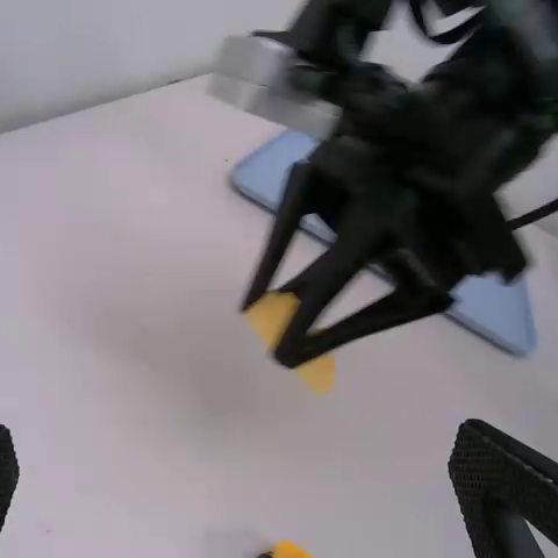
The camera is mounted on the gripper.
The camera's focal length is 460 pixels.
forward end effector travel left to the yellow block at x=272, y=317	4.8 in
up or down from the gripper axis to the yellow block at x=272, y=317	Down
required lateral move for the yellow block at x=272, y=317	Right
